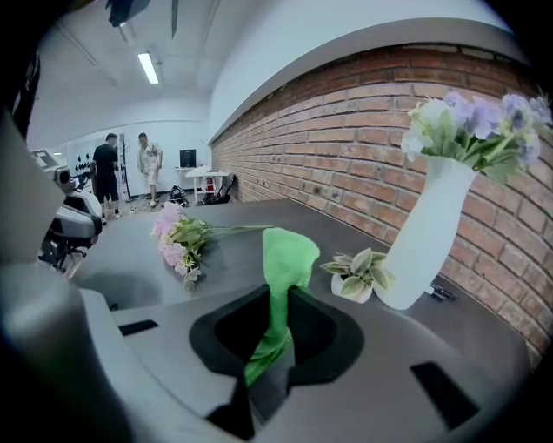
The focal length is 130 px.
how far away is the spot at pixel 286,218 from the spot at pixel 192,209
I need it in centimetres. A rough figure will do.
approx. 36cm
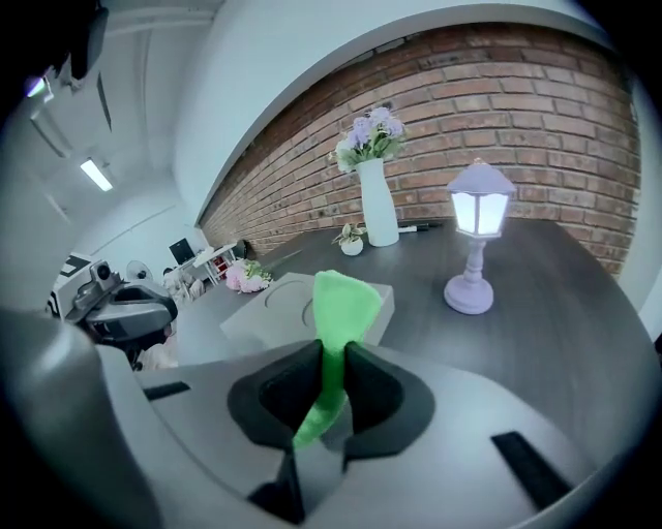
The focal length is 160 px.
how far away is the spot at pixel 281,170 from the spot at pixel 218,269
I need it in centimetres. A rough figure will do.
approx. 180cm
